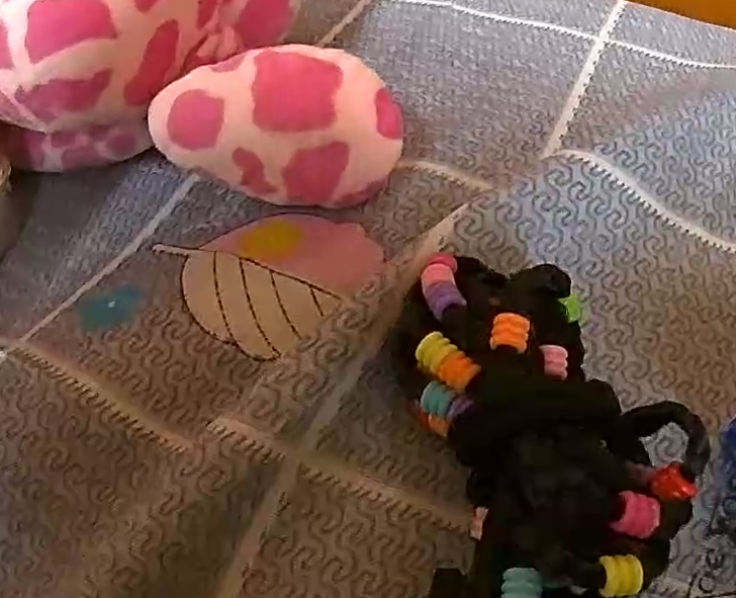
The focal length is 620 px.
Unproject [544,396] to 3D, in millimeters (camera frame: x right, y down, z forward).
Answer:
(31, 17, 106)

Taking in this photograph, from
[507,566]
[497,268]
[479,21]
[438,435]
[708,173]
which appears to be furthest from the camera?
[479,21]

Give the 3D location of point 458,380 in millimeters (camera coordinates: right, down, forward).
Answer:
(17, 16, 117)

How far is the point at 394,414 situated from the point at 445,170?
84 millimetres

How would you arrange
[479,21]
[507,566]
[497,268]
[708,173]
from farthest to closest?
[479,21] → [708,173] → [497,268] → [507,566]

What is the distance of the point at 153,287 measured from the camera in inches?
6.72

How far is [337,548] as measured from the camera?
118mm

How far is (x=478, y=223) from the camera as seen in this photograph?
156mm

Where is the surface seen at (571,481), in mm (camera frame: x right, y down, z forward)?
(34, 30, 96)

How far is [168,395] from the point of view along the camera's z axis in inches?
5.80

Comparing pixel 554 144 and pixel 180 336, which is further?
pixel 554 144

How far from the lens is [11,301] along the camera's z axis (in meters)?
0.18

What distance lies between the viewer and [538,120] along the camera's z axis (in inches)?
7.81

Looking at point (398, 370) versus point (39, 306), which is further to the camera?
point (39, 306)

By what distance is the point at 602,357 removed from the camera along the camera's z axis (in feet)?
0.46

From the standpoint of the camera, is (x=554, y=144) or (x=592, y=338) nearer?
(x=592, y=338)

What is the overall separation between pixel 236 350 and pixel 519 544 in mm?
87

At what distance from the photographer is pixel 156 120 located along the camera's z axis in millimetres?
164

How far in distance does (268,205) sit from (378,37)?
101mm

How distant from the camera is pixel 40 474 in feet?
0.45

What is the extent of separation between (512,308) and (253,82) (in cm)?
9.4

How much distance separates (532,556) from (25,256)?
182 mm
